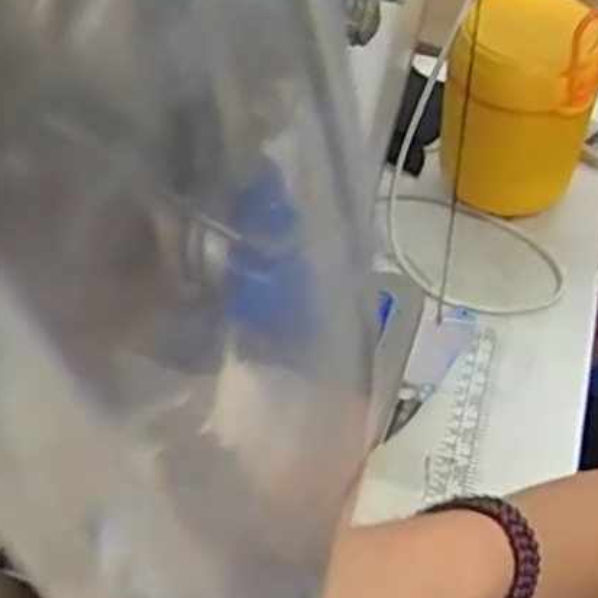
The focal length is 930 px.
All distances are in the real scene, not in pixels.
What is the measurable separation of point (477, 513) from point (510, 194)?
35.6 cm

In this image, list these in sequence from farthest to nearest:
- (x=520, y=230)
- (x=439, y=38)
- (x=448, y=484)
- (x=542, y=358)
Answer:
1. (x=439, y=38)
2. (x=520, y=230)
3. (x=542, y=358)
4. (x=448, y=484)

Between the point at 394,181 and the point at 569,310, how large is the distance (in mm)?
159

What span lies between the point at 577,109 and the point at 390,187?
0.148m

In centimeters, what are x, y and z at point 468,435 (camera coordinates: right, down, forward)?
(9.4, 7.6, 51.7)

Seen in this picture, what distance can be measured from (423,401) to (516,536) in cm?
22.9

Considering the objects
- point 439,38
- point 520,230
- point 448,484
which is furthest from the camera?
point 439,38

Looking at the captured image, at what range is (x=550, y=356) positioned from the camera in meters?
0.561

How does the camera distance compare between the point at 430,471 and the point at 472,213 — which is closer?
the point at 430,471

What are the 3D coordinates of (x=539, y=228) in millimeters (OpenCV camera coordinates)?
(161, -47, 621)

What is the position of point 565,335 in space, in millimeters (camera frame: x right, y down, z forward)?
(164, 22, 570)

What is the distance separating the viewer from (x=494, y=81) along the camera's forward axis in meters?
0.552

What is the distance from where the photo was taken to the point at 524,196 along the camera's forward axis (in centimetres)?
62.1

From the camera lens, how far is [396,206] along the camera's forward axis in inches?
25.27

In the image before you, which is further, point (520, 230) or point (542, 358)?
point (520, 230)

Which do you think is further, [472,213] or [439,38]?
[439,38]

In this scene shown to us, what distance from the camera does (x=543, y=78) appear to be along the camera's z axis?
55.1cm

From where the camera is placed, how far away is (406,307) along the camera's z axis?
0.451 metres

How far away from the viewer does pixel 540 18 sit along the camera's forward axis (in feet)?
1.924

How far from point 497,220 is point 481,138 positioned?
0.233ft

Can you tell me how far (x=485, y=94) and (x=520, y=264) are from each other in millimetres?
113

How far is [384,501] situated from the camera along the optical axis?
48.4 cm

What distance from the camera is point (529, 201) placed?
24.60 inches
